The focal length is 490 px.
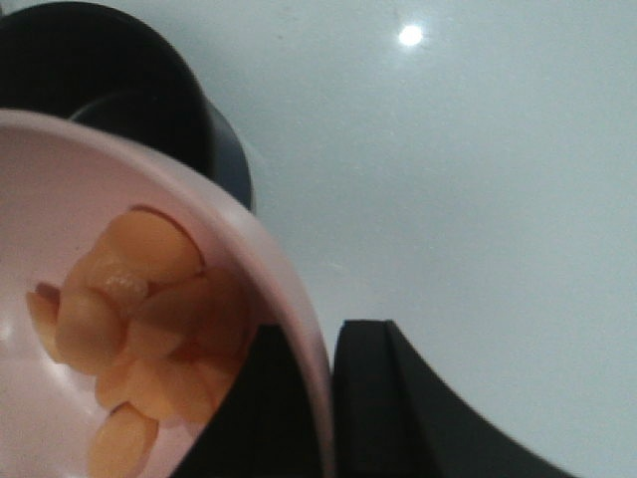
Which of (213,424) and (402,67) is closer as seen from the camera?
(213,424)

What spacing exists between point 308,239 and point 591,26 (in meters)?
0.211

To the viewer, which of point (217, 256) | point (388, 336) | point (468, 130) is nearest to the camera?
point (388, 336)

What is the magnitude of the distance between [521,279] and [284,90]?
0.607 feet

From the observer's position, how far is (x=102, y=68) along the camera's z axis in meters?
0.289

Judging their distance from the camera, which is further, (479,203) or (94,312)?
(479,203)

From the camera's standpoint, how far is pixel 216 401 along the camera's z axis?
148 millimetres

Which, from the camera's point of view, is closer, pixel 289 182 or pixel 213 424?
pixel 213 424

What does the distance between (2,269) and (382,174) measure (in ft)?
0.679

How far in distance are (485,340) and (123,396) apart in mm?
195

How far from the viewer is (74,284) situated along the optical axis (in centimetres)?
14.9

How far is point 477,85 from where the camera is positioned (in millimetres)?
298

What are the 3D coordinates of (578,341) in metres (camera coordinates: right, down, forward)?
(0.138, 0.060, 0.264)

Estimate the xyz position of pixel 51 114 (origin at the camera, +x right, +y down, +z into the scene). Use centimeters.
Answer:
(-17.3, -7.3, 31.4)

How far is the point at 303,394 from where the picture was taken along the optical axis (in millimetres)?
93

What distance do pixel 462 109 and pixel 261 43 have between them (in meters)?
0.137

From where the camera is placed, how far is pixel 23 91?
0.285m

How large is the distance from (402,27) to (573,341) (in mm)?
211

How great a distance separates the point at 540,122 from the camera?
289mm

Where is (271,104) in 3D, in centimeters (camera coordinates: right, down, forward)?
(-3.3, -8.0, 31.6)

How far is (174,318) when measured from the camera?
0.476ft

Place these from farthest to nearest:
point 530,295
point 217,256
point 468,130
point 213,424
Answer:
point 468,130
point 530,295
point 217,256
point 213,424

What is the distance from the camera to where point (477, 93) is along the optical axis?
0.974 feet
